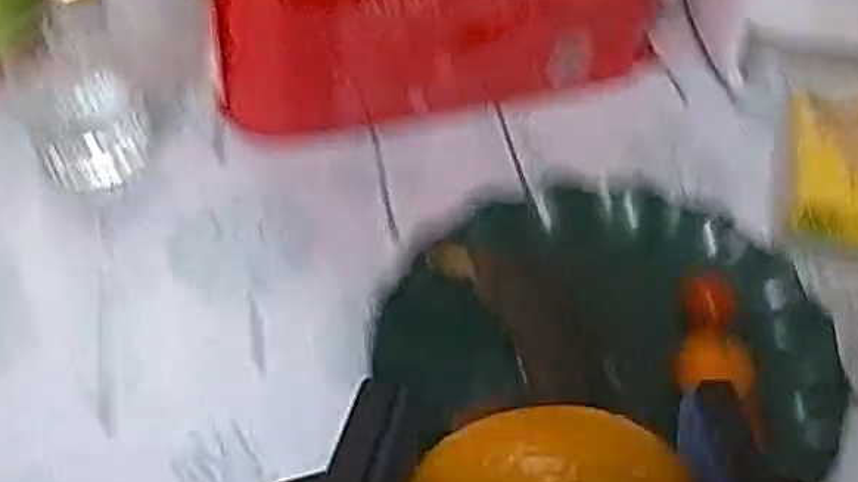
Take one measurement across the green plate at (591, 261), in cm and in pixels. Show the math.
True span ~ 23.9 cm
Opposite edges: (382, 303), (836, 343)
Apparent span = sqrt((836 - 382)**2 + (343 - 303)**2) = 456 px
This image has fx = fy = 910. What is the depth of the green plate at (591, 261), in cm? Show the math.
Distance from the camera = focal length * true span / apparent span = 910 * 23.9 / 456 = 47.7 cm
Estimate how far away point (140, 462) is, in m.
0.392
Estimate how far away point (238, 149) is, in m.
0.547
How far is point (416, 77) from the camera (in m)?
0.543
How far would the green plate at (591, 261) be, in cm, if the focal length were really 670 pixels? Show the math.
Distance from the camera = focal length * true span / apparent span = 670 * 23.9 / 456 = 35.1 cm
